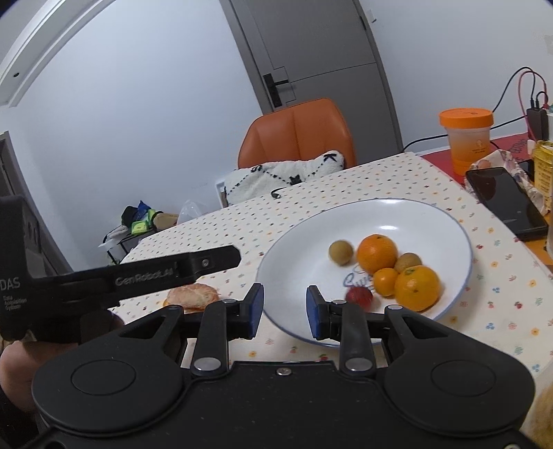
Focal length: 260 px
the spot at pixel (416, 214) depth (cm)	26
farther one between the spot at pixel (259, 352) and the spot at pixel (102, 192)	spot at pixel (102, 192)
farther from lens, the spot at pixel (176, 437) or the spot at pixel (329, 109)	spot at pixel (329, 109)
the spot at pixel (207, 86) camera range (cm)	152
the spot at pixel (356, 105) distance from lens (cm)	157
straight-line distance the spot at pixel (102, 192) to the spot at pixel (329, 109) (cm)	202
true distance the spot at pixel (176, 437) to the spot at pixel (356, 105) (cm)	184
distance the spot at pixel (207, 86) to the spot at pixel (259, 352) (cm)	176
